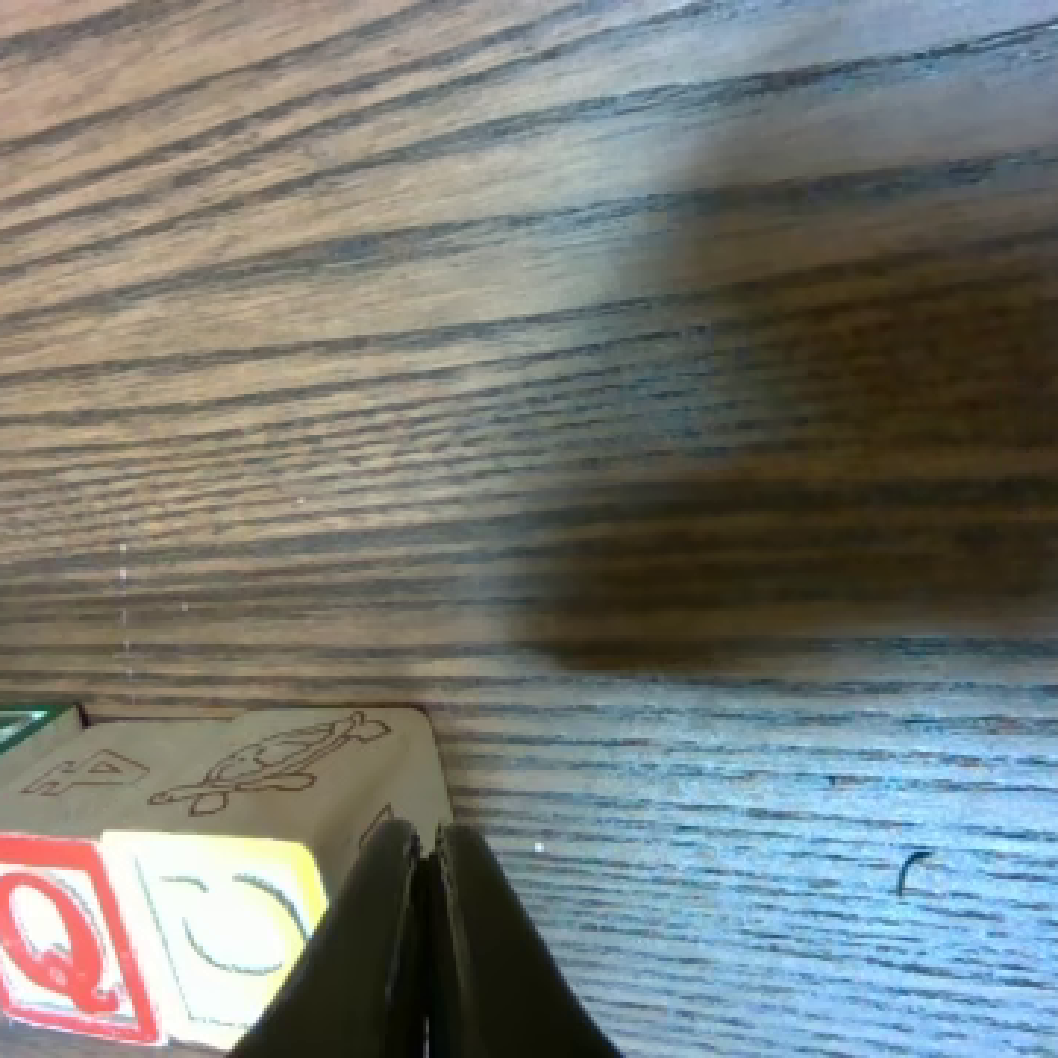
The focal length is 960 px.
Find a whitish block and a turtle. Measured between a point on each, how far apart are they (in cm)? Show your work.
Whitish block: at (233, 853), depth ≈ 10.2 cm
Turtle: at (271, 762), depth ≈ 11.8 cm
Gap in the image plane ≈ 0.6 cm
Depth gap = 11.8 − 10.2 = 1.6 cm
Distance = √(gap in the image plane² + depth gap²) = √(0.6² + 1.6²) = 1.7 cm
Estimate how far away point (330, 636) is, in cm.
12.7
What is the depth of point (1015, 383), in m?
0.087
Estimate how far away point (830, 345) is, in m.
0.092
